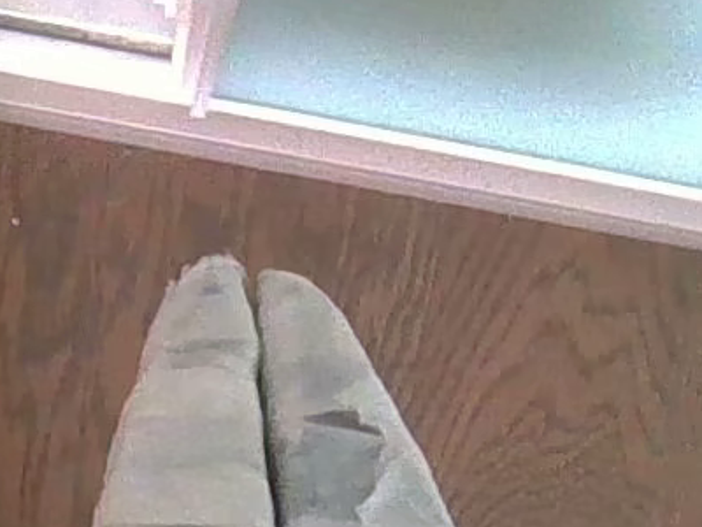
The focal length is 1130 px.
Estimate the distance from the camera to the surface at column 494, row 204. 60.7cm.
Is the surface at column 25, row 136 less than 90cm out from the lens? Yep.
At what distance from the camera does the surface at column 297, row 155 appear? 57.7cm.
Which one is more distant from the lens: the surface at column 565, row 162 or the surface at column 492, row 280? The surface at column 492, row 280.
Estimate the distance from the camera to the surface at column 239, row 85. 46.7cm.
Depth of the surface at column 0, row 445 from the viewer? 55.7cm.
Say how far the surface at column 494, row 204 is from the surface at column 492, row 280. 3.9cm.
